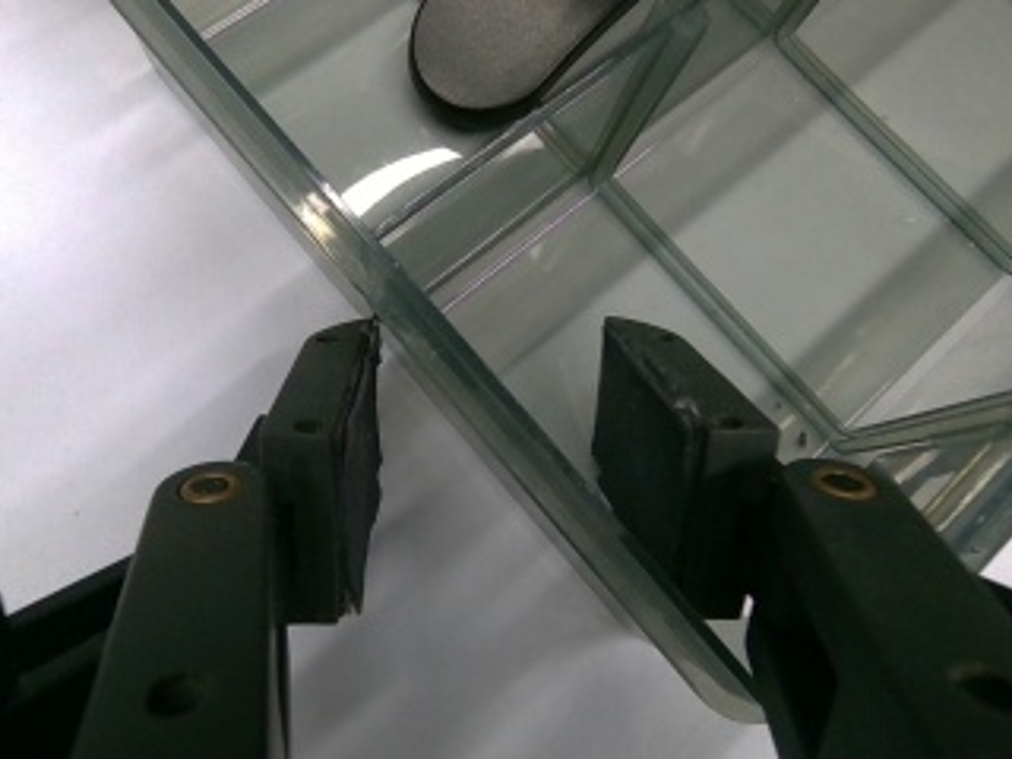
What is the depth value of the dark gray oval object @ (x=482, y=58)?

about 116 millimetres

